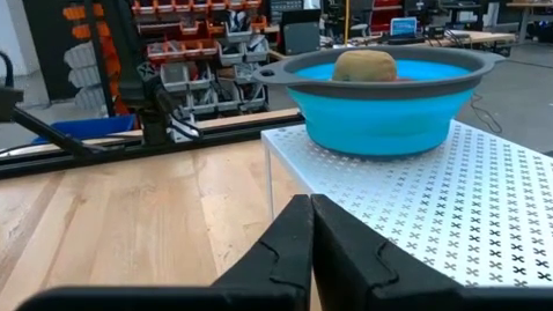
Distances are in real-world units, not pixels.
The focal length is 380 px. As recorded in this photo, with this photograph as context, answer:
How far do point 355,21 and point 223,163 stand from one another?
3290mm

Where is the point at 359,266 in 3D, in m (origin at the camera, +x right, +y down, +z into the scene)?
(0.014, 0.019, 0.065)

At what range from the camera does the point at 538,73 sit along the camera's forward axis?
15.964ft

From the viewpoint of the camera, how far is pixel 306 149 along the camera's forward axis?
1.258 ft

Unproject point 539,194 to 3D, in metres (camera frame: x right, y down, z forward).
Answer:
(0.197, 0.029, 0.281)

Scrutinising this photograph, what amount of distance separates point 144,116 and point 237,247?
1.295 ft

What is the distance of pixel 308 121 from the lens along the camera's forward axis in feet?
1.228

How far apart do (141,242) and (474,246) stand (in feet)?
1.293

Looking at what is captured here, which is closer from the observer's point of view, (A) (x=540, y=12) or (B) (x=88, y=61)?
(B) (x=88, y=61)

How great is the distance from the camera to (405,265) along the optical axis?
0.065 metres

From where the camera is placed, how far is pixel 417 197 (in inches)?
11.30

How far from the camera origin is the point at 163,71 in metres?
2.257

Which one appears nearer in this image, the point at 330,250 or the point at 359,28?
the point at 330,250

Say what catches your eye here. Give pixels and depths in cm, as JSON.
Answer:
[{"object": "round blue grey-rimmed bowl", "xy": [385, 118], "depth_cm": 30.4}]

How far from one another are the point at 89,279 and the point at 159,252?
8.1 cm

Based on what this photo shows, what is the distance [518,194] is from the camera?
11.11 inches

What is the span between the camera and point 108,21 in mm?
640

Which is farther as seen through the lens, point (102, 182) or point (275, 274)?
point (102, 182)
